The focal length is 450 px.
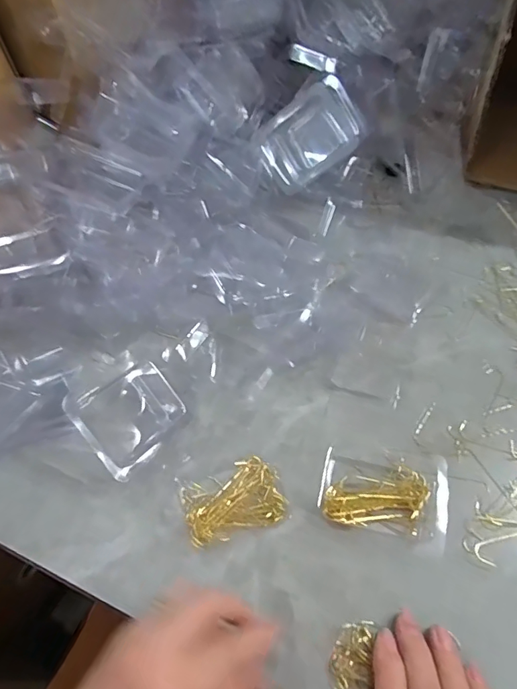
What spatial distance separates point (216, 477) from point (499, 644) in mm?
213

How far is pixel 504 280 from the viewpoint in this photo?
0.458m

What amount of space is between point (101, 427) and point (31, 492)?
6.9cm

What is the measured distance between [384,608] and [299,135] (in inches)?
17.76

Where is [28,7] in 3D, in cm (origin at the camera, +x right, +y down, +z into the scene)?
(-22.5, -33.0, 43.8)

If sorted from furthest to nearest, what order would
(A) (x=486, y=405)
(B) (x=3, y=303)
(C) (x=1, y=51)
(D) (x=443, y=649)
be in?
(C) (x=1, y=51) → (B) (x=3, y=303) → (A) (x=486, y=405) → (D) (x=443, y=649)

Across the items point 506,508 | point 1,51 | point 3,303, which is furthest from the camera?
point 1,51

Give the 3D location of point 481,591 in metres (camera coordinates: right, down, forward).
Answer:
(0.145, 0.161, 0.295)

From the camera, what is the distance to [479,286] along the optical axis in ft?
1.478

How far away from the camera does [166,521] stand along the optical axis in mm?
337

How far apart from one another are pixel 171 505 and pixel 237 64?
1.557 ft

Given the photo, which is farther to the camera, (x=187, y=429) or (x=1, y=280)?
(x=1, y=280)

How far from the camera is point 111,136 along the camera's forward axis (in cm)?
43.0

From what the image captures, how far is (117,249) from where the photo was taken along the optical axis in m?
0.435

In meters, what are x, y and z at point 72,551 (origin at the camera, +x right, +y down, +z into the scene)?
(-0.133, 0.148, 0.323)

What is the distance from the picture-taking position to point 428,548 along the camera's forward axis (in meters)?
0.309

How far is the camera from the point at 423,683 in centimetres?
25.5

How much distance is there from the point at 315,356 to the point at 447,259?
7.48 inches

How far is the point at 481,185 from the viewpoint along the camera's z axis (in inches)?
21.48

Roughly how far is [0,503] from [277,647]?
23.0 cm

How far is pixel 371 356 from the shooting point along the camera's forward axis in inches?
16.15

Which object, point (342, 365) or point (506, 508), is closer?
point (506, 508)

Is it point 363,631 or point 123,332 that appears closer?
point 363,631
